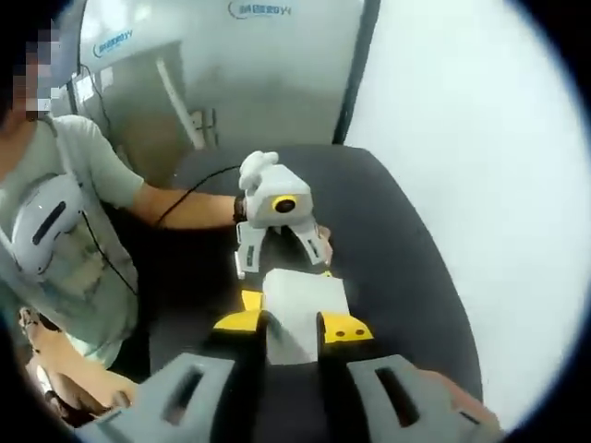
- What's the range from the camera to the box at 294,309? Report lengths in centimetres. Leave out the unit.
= 11.6
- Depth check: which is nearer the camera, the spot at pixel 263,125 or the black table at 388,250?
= black table at 388,250
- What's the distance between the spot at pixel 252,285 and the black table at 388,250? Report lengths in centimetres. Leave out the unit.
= 33.7
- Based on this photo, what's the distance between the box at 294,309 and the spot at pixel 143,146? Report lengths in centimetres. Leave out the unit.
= 106.9
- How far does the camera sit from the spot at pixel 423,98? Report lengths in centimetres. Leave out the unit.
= 39.6
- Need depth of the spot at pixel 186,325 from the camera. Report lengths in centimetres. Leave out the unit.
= 25.0
